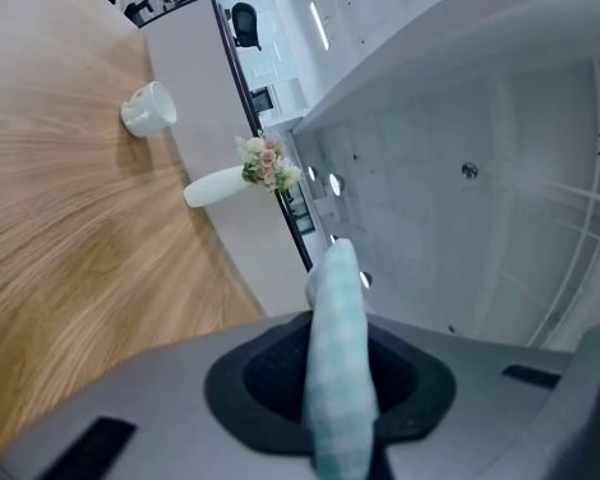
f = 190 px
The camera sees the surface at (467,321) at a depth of 272 cm.
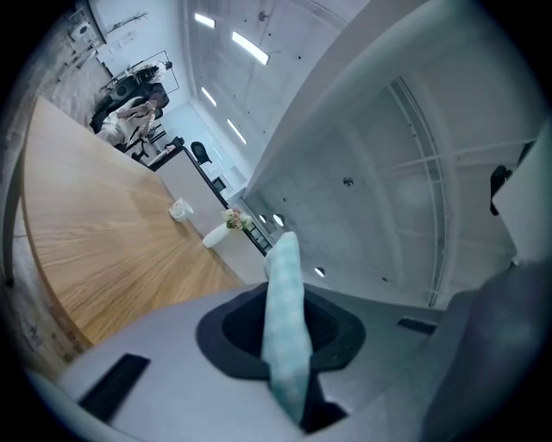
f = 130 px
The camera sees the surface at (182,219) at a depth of 56 cm.
